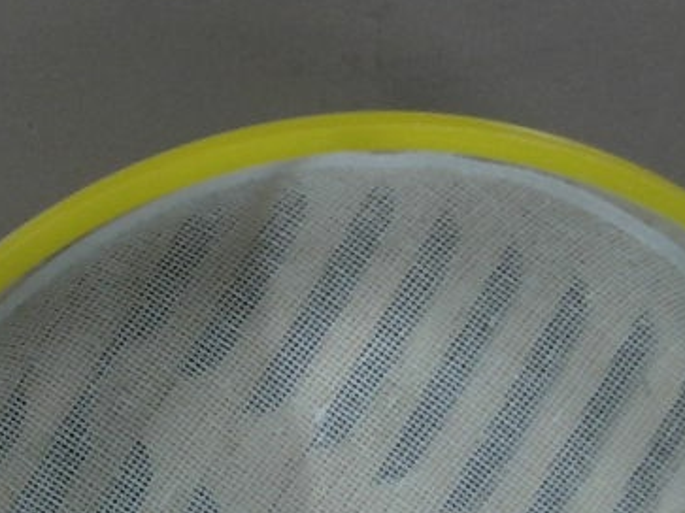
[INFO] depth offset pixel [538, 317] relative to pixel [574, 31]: -0.029 m
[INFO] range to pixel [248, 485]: 0.187 m
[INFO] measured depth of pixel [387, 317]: 0.188 m
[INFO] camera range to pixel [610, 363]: 0.191 m
